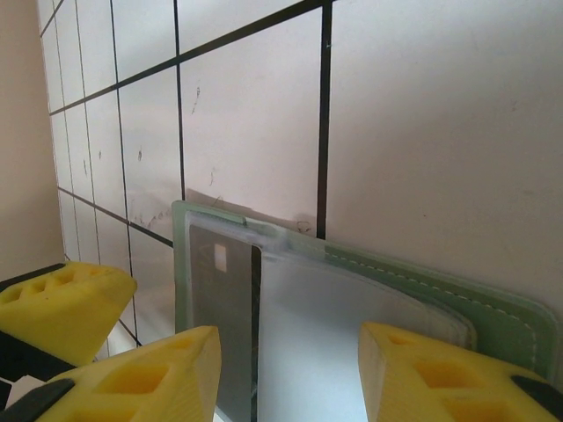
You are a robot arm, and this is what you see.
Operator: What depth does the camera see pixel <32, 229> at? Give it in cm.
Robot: About 53.2cm
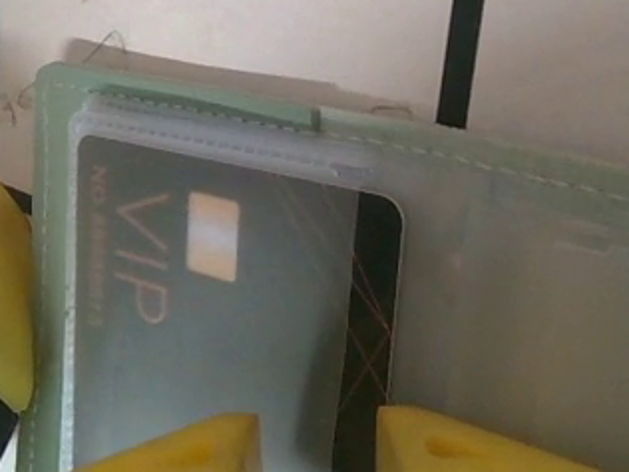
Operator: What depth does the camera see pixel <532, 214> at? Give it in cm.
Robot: About 8.5cm
